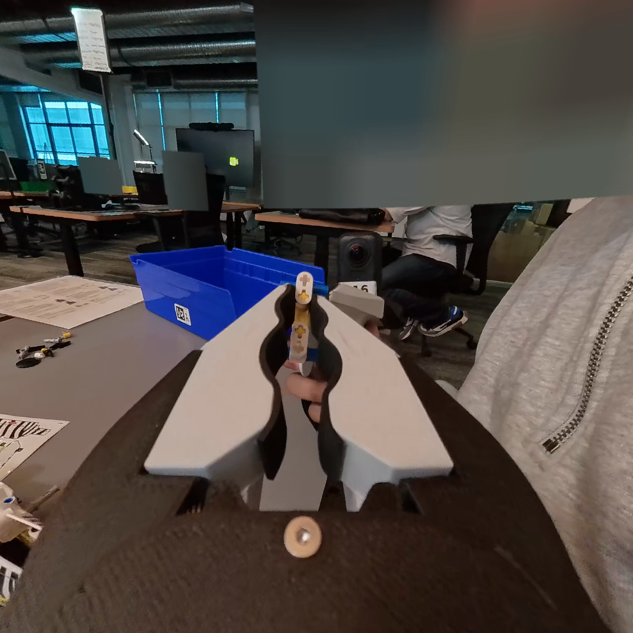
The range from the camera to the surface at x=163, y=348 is 45.8 cm.
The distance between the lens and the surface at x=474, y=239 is 192.6 cm.
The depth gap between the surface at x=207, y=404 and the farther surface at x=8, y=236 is 407.2 cm.
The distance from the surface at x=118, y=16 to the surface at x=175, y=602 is 636.5 cm.
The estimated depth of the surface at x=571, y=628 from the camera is 4.3 cm.
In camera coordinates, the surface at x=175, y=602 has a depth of 4.2 cm.
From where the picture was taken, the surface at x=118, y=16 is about 420.2 cm away.
